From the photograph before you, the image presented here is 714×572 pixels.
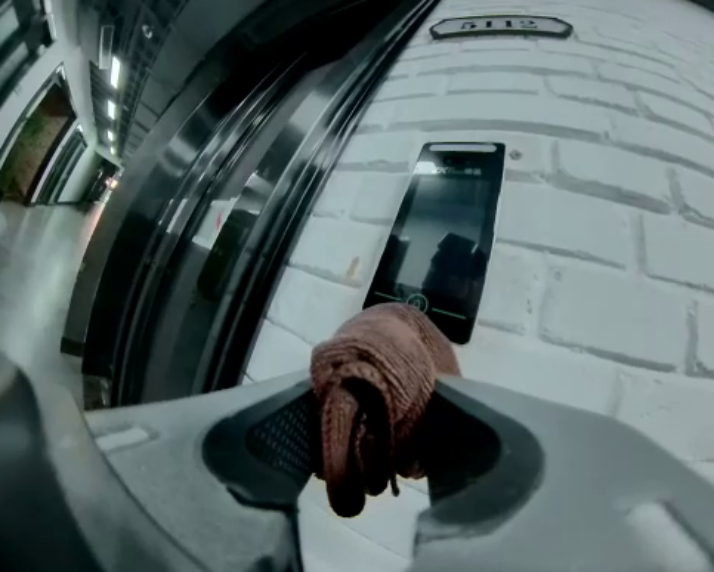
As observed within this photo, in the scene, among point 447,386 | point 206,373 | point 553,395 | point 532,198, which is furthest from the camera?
point 206,373

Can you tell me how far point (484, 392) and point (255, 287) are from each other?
0.21 metres

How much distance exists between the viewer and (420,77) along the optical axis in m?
0.23

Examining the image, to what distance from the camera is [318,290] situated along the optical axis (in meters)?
0.21

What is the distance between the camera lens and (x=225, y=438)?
0.160 feet

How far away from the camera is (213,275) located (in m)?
0.23

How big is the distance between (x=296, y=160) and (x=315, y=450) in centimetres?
25.8

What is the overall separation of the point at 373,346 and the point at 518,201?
16.3cm

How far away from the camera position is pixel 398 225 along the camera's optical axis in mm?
158

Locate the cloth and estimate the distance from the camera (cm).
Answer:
[373, 385], 7.5 cm

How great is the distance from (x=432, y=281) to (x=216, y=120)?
2291mm

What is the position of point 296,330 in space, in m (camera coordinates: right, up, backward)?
(-0.057, -0.042, -0.210)

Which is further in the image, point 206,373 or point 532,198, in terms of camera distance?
point 206,373

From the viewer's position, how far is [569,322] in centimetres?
11.1

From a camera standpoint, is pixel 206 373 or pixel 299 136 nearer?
pixel 206 373

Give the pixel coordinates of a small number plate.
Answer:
[498, 27]

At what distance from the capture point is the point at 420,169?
0.16m

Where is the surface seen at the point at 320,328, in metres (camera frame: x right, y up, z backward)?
(-0.033, -0.038, -0.198)

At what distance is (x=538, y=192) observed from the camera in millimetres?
136
